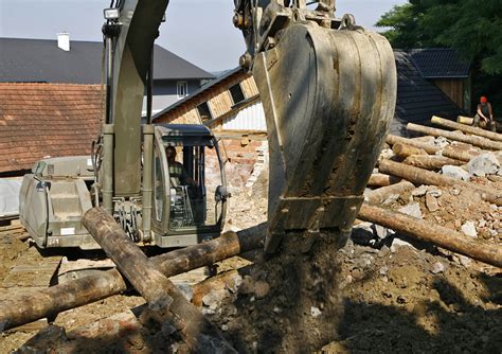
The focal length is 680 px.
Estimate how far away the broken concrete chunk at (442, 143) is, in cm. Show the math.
Opposite edges: (436, 137), (446, 146)
True size ~ 31.0 cm
Size in pixels = sqrt((446 - 436)**2 + (146 - 137)**2) = 13 px
Distance from the camera = focal length * true size / size in pixels = 680 * 31.0 / 13 = 1621.5 cm
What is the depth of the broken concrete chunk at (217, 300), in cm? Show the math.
Opposite edges: (204, 306), (227, 290)
True size ~ 27.5 cm
Size in pixels = sqrt((227 - 204)**2 + (306 - 290)**2) = 28 px
Distance from the camera = focal length * true size / size in pixels = 680 * 27.5 / 28 = 667.9 cm
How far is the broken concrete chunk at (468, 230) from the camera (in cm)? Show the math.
Opposite edges: (471, 220), (471, 237)
True size ~ 22.4 cm
Size in pixels = 237 - 220 = 17 px
Distance from the camera = focal length * true size / size in pixels = 680 * 22.4 / 17 = 896.0 cm
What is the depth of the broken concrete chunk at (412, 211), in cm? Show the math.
Opposite edges: (398, 209), (422, 217)
True size ~ 37.4 cm
Size in pixels = sqrt((422 - 398)**2 + (217 - 209)**2) = 25 px
Distance from the camera = focal length * true size / size in pixels = 680 * 37.4 / 25 = 1017.3 cm
